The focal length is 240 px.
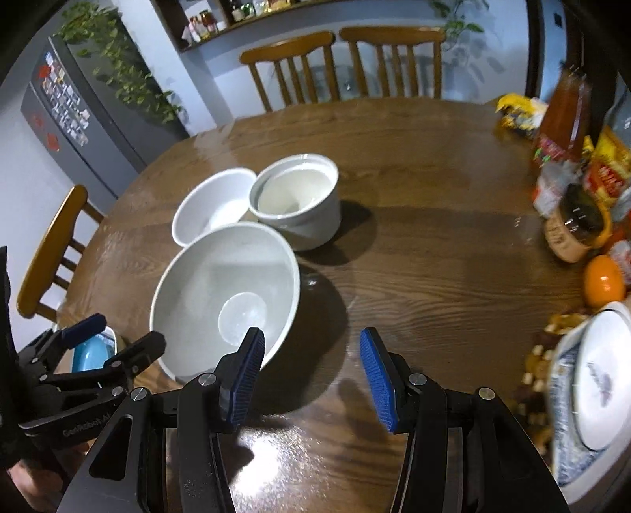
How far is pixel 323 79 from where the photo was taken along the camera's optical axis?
3.090 feet

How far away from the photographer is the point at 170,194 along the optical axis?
1.299ft

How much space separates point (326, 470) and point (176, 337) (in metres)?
0.168

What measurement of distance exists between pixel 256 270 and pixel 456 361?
0.613 feet

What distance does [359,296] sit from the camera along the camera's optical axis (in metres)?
0.206

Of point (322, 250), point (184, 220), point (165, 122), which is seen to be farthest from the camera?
point (165, 122)

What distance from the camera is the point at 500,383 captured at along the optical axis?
5.30 inches

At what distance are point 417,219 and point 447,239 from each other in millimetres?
39

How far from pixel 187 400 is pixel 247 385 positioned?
2.6 cm

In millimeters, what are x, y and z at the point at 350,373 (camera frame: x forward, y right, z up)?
(176, 29, -80)

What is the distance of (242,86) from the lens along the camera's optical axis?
106.5cm

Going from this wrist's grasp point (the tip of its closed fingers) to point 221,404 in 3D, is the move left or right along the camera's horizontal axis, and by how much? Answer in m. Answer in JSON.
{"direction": "left", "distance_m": 0.031}

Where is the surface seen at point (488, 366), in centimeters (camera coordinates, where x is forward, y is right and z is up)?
(14.5, 13.9, -7.7)

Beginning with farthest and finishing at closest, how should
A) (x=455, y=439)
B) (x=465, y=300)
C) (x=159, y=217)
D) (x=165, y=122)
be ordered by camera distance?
(x=165, y=122) → (x=159, y=217) → (x=465, y=300) → (x=455, y=439)

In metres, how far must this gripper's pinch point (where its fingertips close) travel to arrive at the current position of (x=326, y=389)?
0.073

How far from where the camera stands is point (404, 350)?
0.174m

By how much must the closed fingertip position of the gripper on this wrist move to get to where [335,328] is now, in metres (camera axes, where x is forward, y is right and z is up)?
(0.068, 0.017, -0.011)

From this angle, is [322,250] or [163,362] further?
[322,250]

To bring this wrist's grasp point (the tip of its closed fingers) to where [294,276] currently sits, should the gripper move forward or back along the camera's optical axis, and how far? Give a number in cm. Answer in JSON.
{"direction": "forward", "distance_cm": 3.3}

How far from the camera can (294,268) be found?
0.539 feet

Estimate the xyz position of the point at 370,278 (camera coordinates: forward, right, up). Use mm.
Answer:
(211, 51, -7)

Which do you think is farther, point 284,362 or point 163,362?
point 284,362

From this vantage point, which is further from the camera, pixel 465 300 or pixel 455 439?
pixel 465 300

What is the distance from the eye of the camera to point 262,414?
0.173 meters

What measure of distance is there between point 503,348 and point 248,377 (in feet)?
0.632

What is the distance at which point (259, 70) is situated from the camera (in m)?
0.918

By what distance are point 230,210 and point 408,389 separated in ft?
0.957
